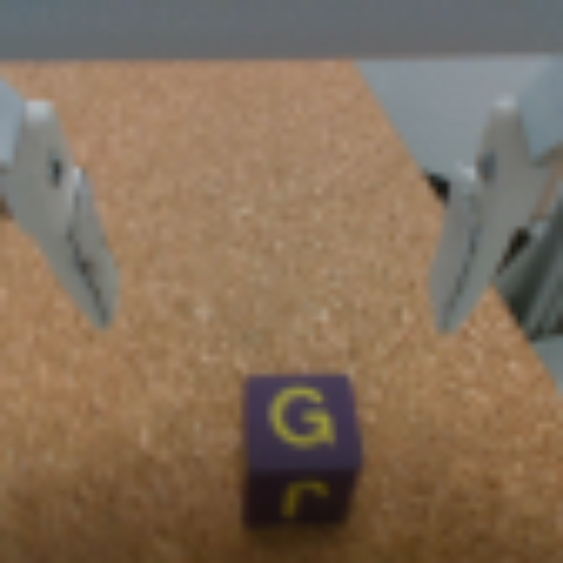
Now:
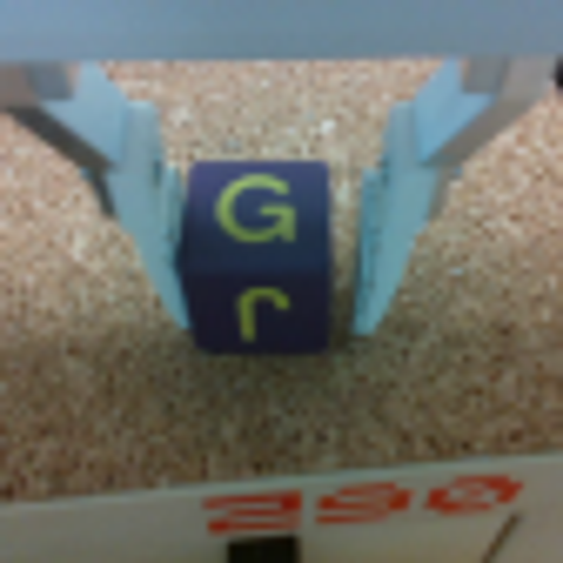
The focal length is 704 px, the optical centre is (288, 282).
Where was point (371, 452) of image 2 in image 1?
out of view
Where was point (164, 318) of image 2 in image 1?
[231, 498]
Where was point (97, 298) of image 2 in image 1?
[171, 485]
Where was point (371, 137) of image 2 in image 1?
[360, 323]
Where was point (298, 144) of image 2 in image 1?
[304, 332]
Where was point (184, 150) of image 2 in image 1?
[213, 344]
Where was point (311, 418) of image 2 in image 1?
out of view
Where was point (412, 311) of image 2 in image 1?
[422, 474]
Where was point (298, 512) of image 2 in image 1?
out of view
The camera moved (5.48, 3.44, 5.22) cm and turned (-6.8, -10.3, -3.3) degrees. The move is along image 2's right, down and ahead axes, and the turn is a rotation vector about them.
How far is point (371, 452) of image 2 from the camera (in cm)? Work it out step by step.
Same point in image 1: out of view, so can't triangulate
Depth by eye ≈ 16.8 cm
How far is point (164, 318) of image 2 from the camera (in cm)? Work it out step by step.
Same point in image 1: (231, 498)
Lens distortion: small
Without the rotation = (231, 498) rotated by (6.8, 10.3, 3.3) degrees = (348, 409)
Parallax in x = 348 - 164 = 184 px
Pixels from centre = 348 - 288 = 60 px
Depth = (focal length * move right - pixels from centre * move ahead) / parallax = (704 * 5.48 - 60 * 5.22) / 184 = (3857.92 - 313.2) / 184 = 3544.72 / 184 = 19.3 cm
